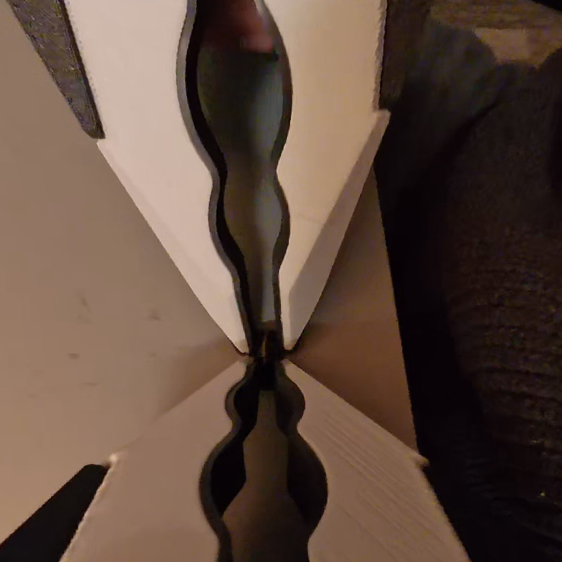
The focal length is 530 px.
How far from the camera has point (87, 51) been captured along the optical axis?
0.397 feet

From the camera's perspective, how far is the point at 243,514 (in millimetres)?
135

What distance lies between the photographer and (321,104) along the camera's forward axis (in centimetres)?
12.4

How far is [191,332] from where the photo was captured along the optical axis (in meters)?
0.159

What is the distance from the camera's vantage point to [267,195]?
18.3cm

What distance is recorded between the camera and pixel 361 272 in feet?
0.570
